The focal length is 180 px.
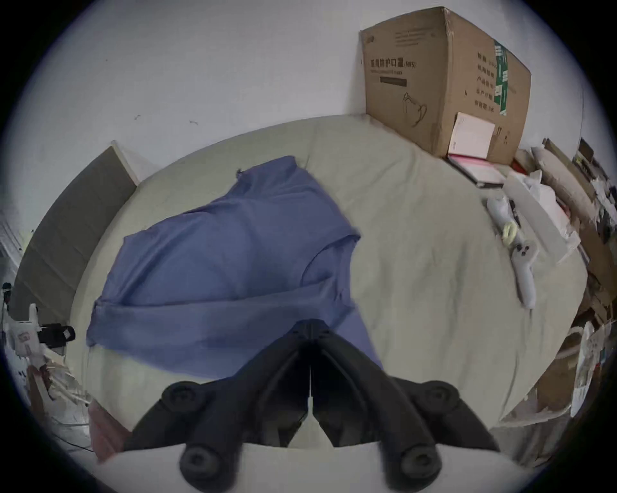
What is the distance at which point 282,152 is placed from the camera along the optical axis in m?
0.514

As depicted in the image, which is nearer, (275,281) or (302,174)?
(275,281)

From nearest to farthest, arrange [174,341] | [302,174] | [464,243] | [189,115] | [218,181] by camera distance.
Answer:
[174,341], [464,243], [302,174], [218,181], [189,115]

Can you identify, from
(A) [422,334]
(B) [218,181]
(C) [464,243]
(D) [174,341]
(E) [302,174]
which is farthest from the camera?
(B) [218,181]

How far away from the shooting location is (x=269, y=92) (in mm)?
666

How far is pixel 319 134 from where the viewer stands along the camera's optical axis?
0.578 meters

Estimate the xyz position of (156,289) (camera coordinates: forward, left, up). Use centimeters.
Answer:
(26.0, 28.8, -8.1)

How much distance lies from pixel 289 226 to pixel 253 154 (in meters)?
0.404

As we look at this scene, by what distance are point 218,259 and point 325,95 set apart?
0.927 metres

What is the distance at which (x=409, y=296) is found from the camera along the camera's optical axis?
201mm

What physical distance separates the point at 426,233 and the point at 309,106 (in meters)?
0.873

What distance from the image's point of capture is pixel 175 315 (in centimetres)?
22.5

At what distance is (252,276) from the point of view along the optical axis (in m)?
0.252

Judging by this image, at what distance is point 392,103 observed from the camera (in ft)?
1.735

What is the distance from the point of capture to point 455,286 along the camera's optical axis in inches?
7.67

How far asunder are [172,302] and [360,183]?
1.369 ft

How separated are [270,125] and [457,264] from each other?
3.233ft

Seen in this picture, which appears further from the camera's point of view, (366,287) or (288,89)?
(288,89)

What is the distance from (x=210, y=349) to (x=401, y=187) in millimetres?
432

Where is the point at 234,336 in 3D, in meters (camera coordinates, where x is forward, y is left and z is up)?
(0.200, 0.092, -0.112)

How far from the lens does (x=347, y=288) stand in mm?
221

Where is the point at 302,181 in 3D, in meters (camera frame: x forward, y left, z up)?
(0.373, 0.012, 0.139)

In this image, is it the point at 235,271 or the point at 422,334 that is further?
the point at 235,271
